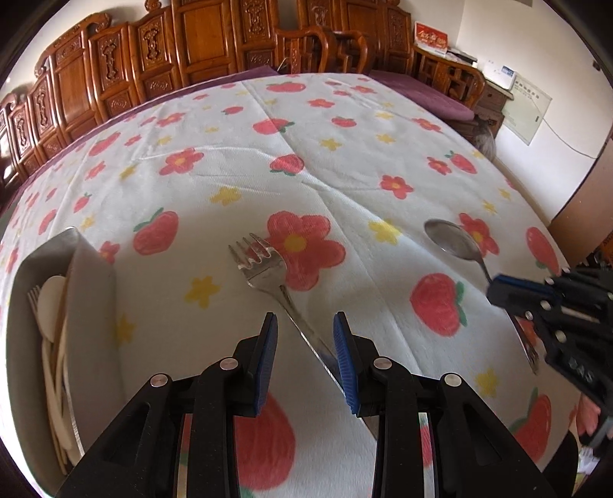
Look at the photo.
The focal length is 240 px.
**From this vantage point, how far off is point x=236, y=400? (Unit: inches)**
2.6

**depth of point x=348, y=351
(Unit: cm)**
8.9

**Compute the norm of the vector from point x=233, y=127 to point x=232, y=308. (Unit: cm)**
24.8

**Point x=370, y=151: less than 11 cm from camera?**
no

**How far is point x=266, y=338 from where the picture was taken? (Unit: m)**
0.097

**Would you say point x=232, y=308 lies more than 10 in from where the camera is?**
no

